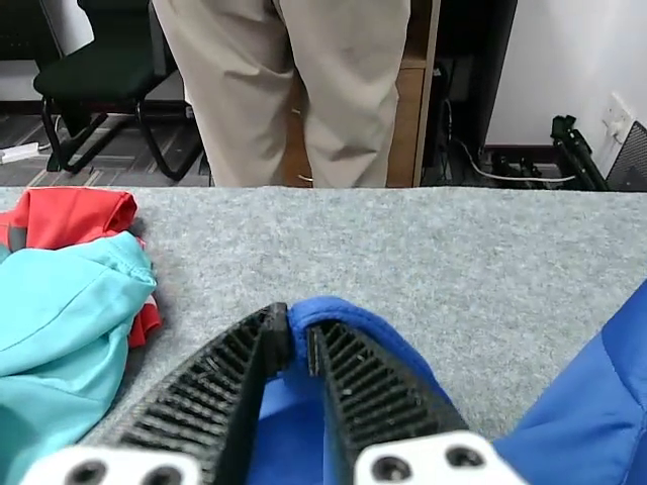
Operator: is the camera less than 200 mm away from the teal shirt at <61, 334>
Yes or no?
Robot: no
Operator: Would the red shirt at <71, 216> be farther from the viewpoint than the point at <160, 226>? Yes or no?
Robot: no
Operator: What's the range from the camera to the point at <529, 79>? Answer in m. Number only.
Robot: 1.14
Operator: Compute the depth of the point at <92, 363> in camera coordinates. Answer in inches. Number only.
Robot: 12
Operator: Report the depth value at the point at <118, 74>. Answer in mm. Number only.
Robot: 1400
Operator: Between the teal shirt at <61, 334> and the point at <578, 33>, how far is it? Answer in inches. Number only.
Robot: 47
